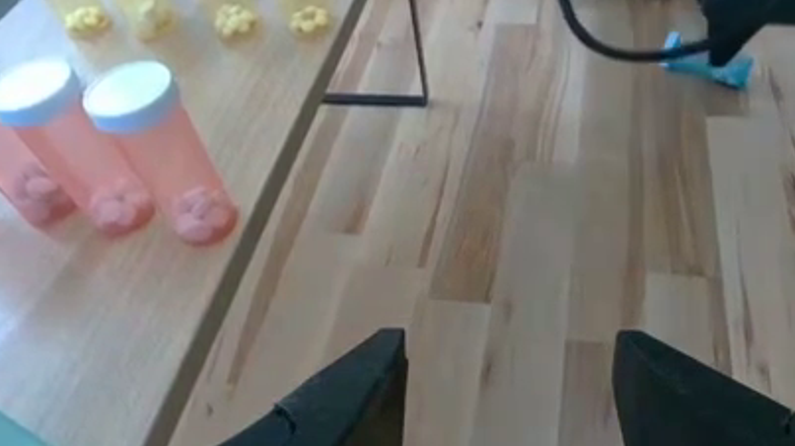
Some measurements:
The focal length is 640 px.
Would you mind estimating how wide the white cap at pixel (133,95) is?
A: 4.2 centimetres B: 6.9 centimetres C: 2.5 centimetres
C: 2.5 centimetres
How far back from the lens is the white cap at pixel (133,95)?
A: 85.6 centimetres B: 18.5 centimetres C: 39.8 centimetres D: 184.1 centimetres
B: 18.5 centimetres
